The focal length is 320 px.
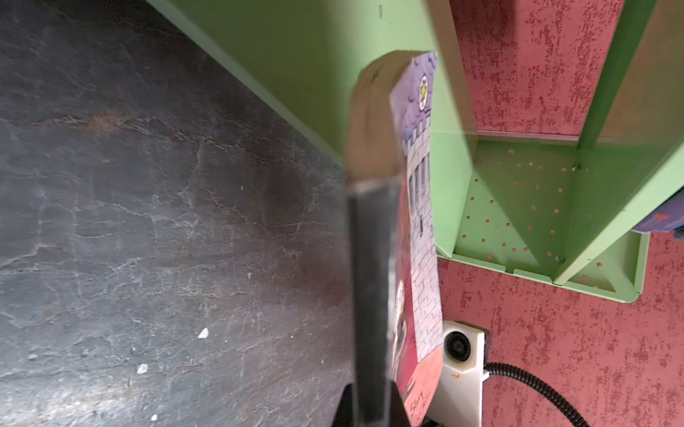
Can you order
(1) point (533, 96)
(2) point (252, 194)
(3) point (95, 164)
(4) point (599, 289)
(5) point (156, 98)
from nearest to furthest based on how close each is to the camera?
(3) point (95, 164) < (5) point (156, 98) < (2) point (252, 194) < (4) point (599, 289) < (1) point (533, 96)

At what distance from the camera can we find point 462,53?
601mm

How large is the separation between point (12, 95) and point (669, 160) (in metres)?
0.277

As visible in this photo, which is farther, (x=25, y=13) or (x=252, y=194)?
(x=252, y=194)

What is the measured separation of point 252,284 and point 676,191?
1.014ft

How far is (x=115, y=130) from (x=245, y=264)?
0.145 m

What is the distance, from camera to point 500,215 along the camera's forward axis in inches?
18.47

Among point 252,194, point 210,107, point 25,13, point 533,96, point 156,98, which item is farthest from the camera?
point 533,96

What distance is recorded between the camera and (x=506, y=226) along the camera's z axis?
1.513 ft

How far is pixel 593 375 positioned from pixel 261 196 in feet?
2.536

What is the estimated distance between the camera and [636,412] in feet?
1.924

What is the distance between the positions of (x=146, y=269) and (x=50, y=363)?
0.218 feet

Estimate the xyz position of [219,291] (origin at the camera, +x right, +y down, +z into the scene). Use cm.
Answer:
(-10.6, 6.4, 29.1)

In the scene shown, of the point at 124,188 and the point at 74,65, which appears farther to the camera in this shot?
the point at 124,188

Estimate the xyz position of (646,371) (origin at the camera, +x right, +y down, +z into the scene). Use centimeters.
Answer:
(62.3, 30.2, 59.3)

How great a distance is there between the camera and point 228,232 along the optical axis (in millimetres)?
290

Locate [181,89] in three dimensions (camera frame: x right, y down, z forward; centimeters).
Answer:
(-11.1, -8.1, 23.6)

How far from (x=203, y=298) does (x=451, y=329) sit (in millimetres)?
206

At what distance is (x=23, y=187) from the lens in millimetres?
180

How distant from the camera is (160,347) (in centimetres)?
25.4

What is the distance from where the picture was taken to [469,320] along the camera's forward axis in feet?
2.566

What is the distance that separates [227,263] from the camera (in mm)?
294

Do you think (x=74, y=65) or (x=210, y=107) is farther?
(x=210, y=107)
